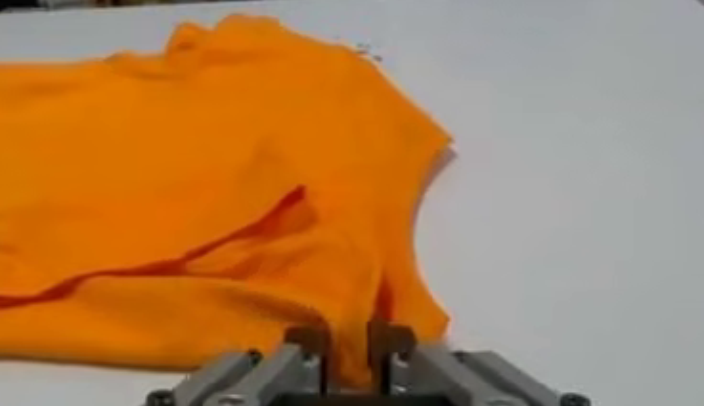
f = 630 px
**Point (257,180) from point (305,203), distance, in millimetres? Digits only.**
31

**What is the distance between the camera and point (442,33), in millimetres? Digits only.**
505

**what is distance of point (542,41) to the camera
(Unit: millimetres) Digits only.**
481

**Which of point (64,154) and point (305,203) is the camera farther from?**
point (64,154)

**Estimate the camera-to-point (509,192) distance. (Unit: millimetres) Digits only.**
319

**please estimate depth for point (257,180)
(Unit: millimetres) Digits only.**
316

